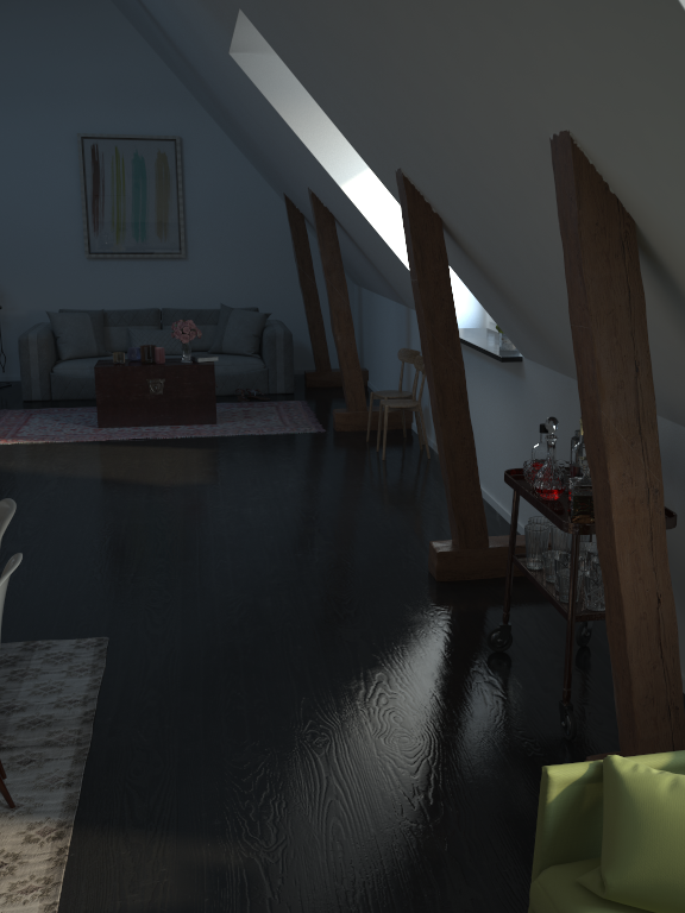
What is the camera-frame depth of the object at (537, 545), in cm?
389.0
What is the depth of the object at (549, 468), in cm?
364.4
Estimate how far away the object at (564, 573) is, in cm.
365.7
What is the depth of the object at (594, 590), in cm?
349.2
